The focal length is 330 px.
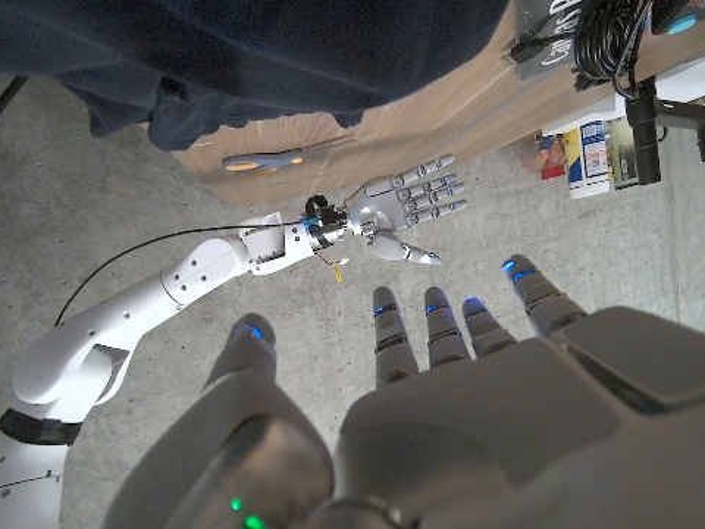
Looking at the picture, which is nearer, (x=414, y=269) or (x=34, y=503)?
(x=34, y=503)

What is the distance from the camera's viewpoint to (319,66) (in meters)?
0.105

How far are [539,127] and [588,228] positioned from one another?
67.6cm

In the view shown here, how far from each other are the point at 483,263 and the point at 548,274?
0.904ft

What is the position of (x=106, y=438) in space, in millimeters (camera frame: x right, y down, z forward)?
(-639, 422, 902)

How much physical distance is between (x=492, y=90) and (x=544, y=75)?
65mm

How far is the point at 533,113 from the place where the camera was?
58.9cm

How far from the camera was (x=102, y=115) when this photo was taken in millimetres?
279

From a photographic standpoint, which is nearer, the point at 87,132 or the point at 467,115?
the point at 467,115

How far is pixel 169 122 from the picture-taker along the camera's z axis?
0.290 m

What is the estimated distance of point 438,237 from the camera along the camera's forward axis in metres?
1.064

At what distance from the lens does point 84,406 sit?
0.485 meters

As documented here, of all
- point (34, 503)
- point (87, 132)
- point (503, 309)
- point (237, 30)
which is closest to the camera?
point (237, 30)

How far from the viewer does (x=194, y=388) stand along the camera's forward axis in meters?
0.935

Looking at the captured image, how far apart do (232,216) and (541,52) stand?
829 millimetres

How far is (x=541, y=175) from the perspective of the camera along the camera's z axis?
113.5 centimetres

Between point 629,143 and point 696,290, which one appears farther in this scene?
point 696,290

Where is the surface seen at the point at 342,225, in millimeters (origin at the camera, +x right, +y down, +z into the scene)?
(-14, -60, 559)

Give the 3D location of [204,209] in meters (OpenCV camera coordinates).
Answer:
(-0.397, -0.136, 0.942)

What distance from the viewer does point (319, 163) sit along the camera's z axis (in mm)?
632

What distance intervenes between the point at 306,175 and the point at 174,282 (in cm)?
33.4

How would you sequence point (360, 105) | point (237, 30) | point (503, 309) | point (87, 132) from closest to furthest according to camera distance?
point (237, 30) → point (360, 105) → point (87, 132) → point (503, 309)

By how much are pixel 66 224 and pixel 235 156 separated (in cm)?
67.0
